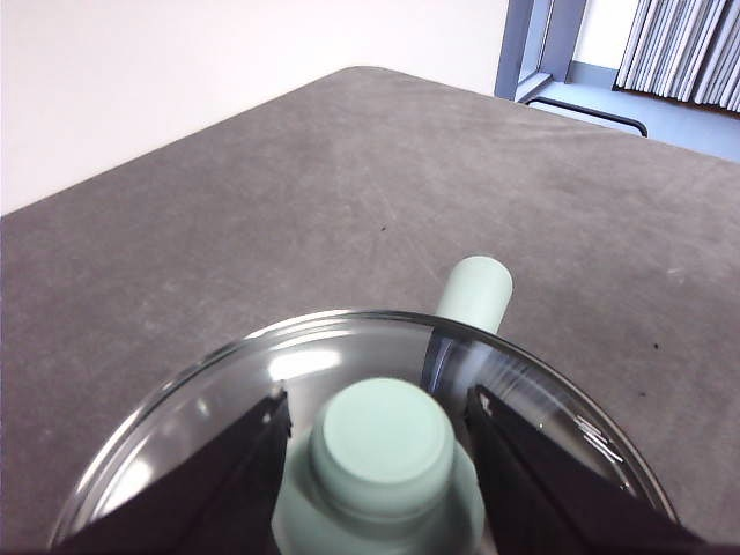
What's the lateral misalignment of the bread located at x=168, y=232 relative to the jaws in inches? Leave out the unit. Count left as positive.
Bread not found

